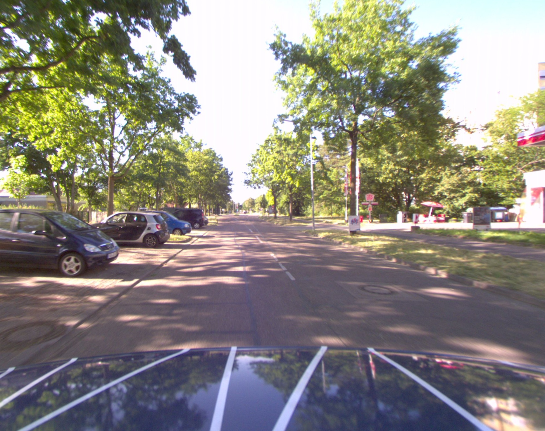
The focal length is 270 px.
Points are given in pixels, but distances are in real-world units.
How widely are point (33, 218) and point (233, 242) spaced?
29.9 ft

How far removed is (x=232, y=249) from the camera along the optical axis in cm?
1078

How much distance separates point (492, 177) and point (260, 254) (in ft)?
107

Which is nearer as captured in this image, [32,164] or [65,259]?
[65,259]

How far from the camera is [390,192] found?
33990 millimetres

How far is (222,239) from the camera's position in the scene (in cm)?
1512

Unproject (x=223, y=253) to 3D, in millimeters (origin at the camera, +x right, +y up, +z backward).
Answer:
(-1984, -1477, -10151)

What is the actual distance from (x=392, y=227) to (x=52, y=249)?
23.7 meters

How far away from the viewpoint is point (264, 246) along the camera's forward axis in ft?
37.9

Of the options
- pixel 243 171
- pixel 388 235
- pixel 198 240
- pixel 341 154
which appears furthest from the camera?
pixel 341 154

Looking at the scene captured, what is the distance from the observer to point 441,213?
30337 millimetres

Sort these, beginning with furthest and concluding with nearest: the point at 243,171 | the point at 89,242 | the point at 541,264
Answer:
1. the point at 243,171
2. the point at 541,264
3. the point at 89,242

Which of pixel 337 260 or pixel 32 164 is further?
pixel 32 164

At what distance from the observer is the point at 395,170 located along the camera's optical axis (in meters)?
31.4

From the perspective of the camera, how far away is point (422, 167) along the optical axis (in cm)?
3664

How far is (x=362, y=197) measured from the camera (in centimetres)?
3687

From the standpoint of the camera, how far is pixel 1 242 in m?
5.36

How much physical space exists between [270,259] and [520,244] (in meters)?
11.0

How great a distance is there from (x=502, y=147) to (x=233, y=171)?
2308 inches

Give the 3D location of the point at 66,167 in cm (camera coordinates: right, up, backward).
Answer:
(-2147, 500, -2468)

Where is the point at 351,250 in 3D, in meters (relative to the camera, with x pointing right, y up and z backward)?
(3.26, -1.49, -12.25)

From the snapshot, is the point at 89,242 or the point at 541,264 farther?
the point at 541,264

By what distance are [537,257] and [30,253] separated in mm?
14811
